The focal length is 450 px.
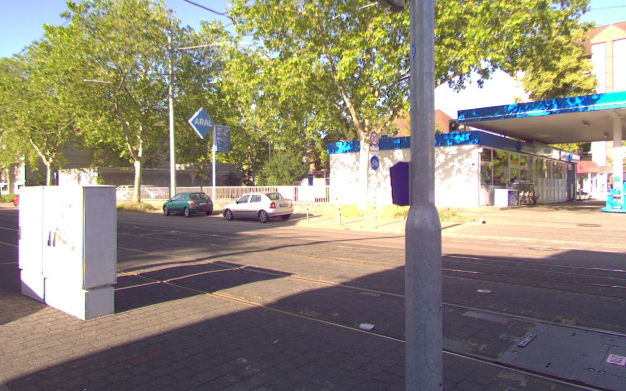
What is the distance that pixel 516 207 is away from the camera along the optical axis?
23.9 meters

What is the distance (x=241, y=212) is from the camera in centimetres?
2232

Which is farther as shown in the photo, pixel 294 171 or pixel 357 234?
pixel 294 171

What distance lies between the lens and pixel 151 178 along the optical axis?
4918 cm

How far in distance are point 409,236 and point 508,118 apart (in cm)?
1084

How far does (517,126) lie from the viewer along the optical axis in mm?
25074

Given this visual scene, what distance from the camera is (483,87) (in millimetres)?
20731

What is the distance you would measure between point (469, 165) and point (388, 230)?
8560mm

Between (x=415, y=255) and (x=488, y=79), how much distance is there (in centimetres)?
1271

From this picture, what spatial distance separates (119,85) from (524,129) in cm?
2634

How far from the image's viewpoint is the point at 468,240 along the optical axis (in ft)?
44.0

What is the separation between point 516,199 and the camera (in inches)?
963

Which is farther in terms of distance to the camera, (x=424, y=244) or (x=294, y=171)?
(x=294, y=171)

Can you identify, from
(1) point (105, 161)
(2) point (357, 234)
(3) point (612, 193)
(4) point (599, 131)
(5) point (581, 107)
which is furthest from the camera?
(1) point (105, 161)

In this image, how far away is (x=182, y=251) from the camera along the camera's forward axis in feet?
32.6

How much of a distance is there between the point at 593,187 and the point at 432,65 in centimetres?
5594

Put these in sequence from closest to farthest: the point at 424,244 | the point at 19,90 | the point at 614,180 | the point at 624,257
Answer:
the point at 624,257
the point at 424,244
the point at 19,90
the point at 614,180

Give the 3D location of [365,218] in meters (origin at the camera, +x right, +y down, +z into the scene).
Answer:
(2.45, 1.01, 20.90)

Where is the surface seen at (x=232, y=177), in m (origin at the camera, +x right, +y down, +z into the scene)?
(-9.95, -2.19, 54.94)

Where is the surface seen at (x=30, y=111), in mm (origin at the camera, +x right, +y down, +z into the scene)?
(-23513, -6772, 36474)

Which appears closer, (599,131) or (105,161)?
(599,131)

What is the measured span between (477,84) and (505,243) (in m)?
10.7

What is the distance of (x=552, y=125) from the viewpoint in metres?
24.5
